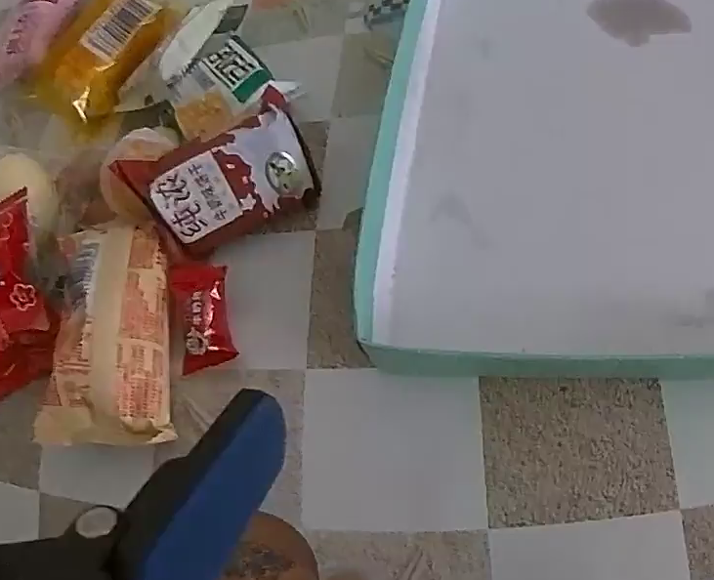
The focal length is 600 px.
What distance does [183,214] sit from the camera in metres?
0.245

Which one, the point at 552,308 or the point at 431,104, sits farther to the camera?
the point at 431,104

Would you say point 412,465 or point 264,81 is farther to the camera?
point 264,81

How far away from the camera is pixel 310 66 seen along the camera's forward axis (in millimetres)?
305

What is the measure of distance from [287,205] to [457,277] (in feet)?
0.260

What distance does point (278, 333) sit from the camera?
9.62 inches

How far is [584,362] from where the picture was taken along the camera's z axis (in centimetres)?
18.7

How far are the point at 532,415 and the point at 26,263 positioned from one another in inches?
9.34

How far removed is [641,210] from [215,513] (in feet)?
0.670

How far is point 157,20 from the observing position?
1.052 ft

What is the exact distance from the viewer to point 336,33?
31.2cm

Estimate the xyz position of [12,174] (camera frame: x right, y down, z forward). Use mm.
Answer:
(-187, -52, 276)

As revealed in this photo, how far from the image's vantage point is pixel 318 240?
0.258m

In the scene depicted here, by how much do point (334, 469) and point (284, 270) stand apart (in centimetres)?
8.6

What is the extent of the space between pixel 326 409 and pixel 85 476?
118 millimetres

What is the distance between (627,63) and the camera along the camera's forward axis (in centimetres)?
25.6

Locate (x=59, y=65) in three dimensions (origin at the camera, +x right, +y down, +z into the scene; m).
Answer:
(-0.179, -0.116, 0.298)

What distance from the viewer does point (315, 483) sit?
0.706 ft

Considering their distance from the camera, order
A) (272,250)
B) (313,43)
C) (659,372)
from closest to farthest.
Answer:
(659,372), (272,250), (313,43)

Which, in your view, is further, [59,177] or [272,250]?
[59,177]

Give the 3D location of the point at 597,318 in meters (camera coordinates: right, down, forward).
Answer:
(0.089, 0.012, 0.211)

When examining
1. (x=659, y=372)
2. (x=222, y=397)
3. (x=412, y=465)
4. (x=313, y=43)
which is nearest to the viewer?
(x=659, y=372)

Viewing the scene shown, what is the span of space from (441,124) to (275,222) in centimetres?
8.7
